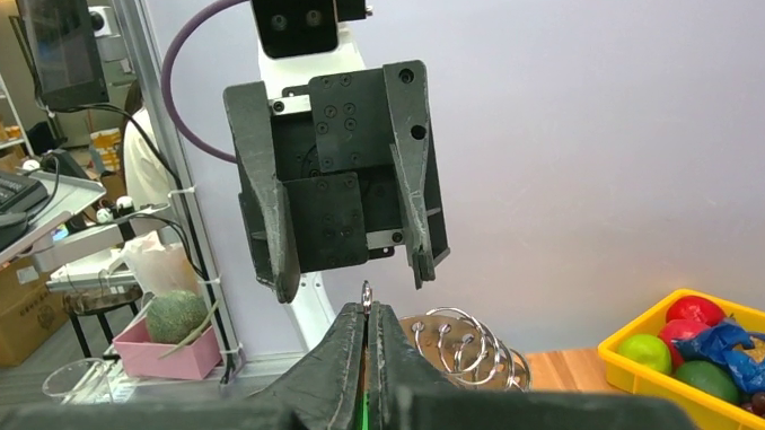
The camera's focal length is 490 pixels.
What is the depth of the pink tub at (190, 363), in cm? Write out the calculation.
Actual span ~ 19.8 cm
Edges: (114, 345), (221, 354)
Apparent span = sqrt((221 - 114)**2 + (354 - 345)**2) = 107 px
Depth = focal length * actual span / apparent span = 490 * 19.8 / 107 = 90.7 cm
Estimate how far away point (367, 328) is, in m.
0.121
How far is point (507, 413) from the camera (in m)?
0.034
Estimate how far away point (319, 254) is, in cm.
25.8
